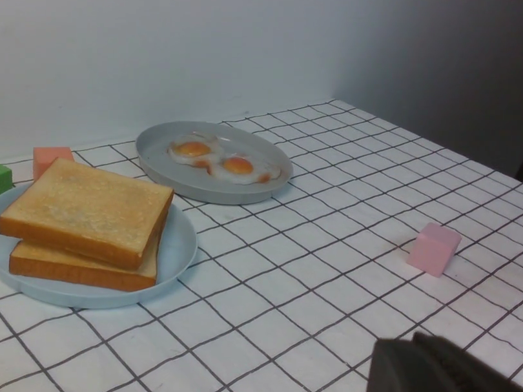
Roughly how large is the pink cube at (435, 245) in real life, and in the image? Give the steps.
Real size: about 4.7 cm
Edges: (423, 270), (444, 227)
Apparent size = sqrt((444 - 423)^2 + (270 - 227)^2) = 48 px
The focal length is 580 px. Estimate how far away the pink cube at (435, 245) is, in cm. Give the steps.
Depth = focal length * real size / apparent size = 580 * 4.7 / 48 = 56.8 cm
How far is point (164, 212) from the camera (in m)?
0.523
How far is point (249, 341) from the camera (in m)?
0.447
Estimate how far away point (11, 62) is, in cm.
59.0
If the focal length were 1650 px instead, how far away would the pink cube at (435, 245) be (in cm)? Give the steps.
Depth = focal length * real size / apparent size = 1650 * 4.7 / 48 = 161.6 cm
